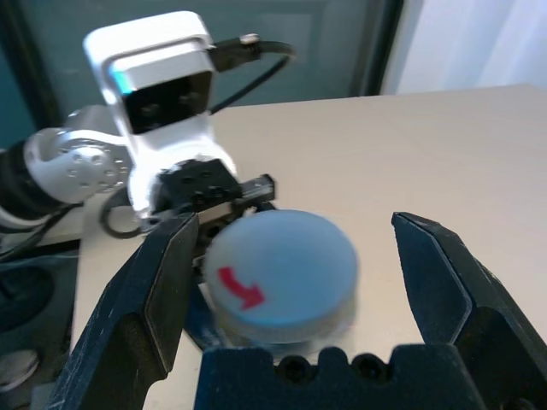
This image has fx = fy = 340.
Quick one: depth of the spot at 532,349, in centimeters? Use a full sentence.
The spot at 532,349 has a depth from the camera of 6.6 cm.

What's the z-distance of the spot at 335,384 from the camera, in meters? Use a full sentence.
From where the picture was taken, the spot at 335,384 is about 0.056 m away.

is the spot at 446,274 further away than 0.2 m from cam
no

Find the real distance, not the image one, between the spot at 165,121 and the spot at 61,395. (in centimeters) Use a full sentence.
The distance of the spot at 165,121 from the spot at 61,395 is about 14.1 cm.

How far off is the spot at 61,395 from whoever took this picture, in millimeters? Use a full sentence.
The estimated depth of the spot at 61,395 from the camera is 60 mm.

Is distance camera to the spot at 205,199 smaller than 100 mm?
no

